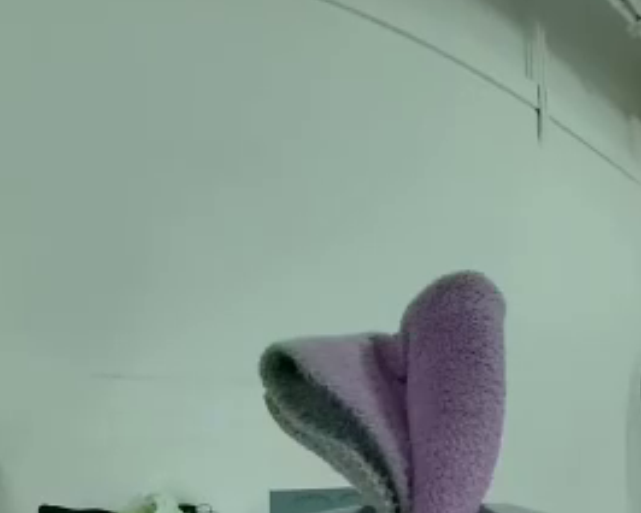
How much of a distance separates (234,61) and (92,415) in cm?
87.5

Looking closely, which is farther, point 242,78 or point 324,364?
point 242,78

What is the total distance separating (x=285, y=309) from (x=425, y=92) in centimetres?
80.2

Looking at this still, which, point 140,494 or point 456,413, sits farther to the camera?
point 140,494

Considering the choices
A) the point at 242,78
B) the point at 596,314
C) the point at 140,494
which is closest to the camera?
the point at 140,494

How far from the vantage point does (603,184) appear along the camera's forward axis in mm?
1405

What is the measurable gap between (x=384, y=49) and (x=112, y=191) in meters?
0.851

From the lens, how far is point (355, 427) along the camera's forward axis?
96 mm

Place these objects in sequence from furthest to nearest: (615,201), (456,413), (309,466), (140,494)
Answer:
(615,201)
(309,466)
(140,494)
(456,413)

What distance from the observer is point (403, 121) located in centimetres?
106.0

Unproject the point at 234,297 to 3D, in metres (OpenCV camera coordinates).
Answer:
(-0.192, 0.088, 0.830)

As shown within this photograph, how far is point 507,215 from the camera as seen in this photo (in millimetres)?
1145

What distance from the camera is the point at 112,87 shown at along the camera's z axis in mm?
826

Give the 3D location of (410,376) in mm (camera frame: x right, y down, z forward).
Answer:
(26, 35, 100)

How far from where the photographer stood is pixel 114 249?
0.773m

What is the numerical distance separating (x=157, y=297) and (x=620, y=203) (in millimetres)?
1970

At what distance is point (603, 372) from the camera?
3.999ft

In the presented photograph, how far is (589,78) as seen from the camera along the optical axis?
1.532 m

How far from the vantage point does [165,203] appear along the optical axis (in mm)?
822

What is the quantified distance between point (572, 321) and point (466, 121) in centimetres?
86.8

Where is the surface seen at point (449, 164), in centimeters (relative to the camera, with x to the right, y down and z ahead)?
(38.7, -29.7, 109.2)

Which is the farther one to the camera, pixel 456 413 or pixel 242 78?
pixel 242 78

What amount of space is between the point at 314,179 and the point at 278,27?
1.492 feet
